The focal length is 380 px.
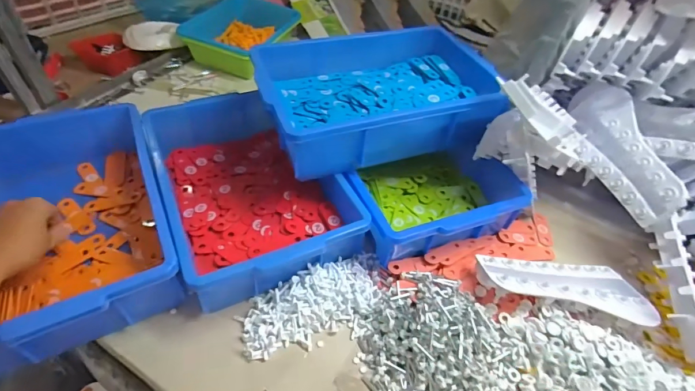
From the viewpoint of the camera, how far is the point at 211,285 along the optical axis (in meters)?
0.432

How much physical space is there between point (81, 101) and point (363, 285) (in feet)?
2.308

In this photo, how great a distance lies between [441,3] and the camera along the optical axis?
1289 mm

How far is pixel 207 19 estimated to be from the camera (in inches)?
37.72

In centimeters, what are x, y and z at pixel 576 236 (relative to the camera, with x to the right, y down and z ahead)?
(41.1, 7.4, 67.4)

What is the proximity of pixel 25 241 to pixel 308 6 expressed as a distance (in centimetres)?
89.5

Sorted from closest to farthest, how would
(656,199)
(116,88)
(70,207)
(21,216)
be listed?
(21,216)
(656,199)
(70,207)
(116,88)

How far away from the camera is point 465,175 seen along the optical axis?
0.661 meters

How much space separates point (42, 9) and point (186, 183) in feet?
2.437

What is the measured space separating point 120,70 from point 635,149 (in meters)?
1.033

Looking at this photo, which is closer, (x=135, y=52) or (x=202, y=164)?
(x=202, y=164)

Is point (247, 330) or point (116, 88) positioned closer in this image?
point (247, 330)

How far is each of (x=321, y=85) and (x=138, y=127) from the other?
1.004 ft

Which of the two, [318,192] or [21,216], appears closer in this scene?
[21,216]

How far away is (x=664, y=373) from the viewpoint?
1.482 ft

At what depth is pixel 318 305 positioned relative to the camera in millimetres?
489

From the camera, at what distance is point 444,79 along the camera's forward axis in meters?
0.676

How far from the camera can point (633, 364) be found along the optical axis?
448 millimetres

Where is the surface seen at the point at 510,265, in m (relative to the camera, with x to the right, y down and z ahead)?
(0.227, 0.097, 0.522)

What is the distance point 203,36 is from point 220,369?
802 mm

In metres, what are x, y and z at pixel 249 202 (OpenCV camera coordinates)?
(-0.156, 0.011, 0.595)

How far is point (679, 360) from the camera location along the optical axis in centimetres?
48.7

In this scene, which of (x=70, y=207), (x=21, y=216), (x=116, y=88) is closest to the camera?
(x=21, y=216)
